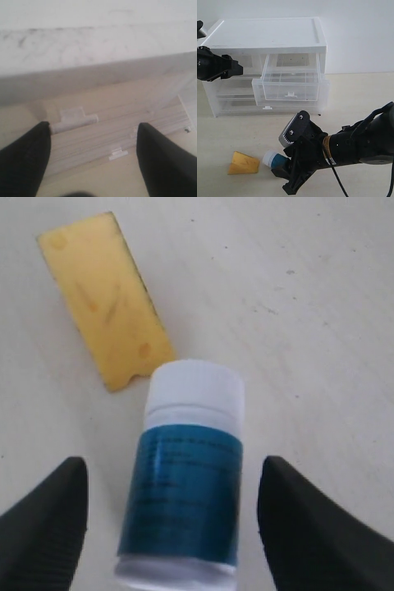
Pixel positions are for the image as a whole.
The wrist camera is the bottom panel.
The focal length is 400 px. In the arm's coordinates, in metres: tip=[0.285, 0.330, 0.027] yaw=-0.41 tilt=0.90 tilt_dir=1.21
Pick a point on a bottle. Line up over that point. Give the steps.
Bottle: pixel (186, 476)
Where the gripper would land: (174, 484)
Gap right in the picture ≈ 0.004 m
Gap up in the picture ≈ -0.002 m
Picture right, in the arm's axes = (cos(yaw), sin(yaw)) = (cos(-0.41), sin(-0.41)) = (0.917, -0.399)
Picture up, in the arm's axes = (-sin(yaw), cos(yaw)) = (0.399, 0.917)
Move = gap right · picture right + gap up · picture up = 0.004 · (0.917, -0.399) + (-0.002) · (0.399, 0.917) = (0.003, -0.003) m
Target = tip + move = (0.285, 0.330) + (0.003, -0.003) = (0.288, 0.327) m
Distance to move = √(0.003² + (-0.003)²) = 0.004 m
Already lined up (within 0.02 m)? 0.004 < 0.02, so yes
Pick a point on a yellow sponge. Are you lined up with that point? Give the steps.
Yellow sponge: pixel (103, 296)
Where the gripper would land: (174, 484)
Gap right in the picture ≈ -0.031 m
Gap up in the picture ≈ 0.082 m
Picture right, in the arm's axes = (cos(yaw), sin(yaw)) = (cos(-0.41), sin(-0.41)) = (0.917, -0.399)
Picture up, in the arm's axes = (-sin(yaw), cos(yaw)) = (0.399, 0.917)
Move = gap right · picture right + gap up · picture up = -0.031 · (0.917, -0.399) + 0.082 · (0.399, 0.917) = (0.004, 0.088) m
Target = tip + move = (0.285, 0.330) + (0.004, 0.088) = (0.289, 0.418) m
Distance to move = √(0.004² + 0.088²) = 0.088 m
Lined up (within 0.02 m)? 0.088 ≥ 0.02, so no
